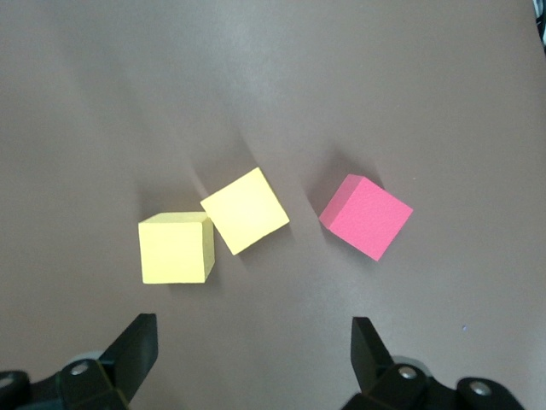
Putting the pink block at (363, 213) into the spot the yellow block at (245, 211) currently occupies means moving it which way in the image, right or left?
left

Suppose the yellow block at (245, 211) is pushed on its left side, camera view. Does it slide toward the pink block at (363, 213)?
yes

